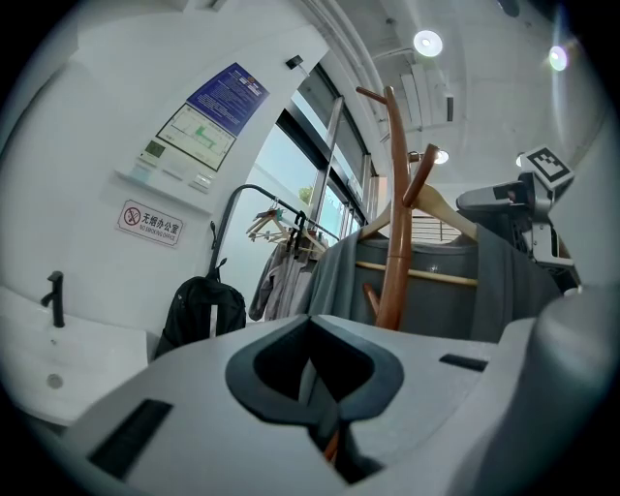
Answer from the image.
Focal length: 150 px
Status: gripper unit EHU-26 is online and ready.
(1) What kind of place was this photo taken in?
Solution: An indoor room with white walls
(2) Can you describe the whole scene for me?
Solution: A gripper with dark jaws is in the foreground, facing a brown wooden stand and a grey garment on a hanger. Behind them are more hangers and clothes on a rail, a black backpack and large windows. On the left there is a white sink with a black tap, and signs are fixed to the white wall.
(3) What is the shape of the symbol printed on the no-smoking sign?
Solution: A circle with a slash
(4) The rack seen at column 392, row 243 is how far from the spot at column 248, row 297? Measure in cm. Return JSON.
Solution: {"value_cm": 107.0}
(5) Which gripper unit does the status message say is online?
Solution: EHU-26
